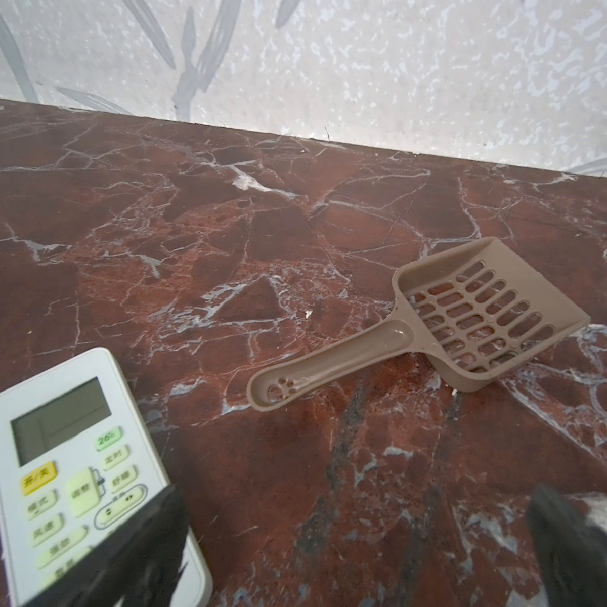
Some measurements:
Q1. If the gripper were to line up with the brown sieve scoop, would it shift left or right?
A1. right

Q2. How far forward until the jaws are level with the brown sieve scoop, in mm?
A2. 143

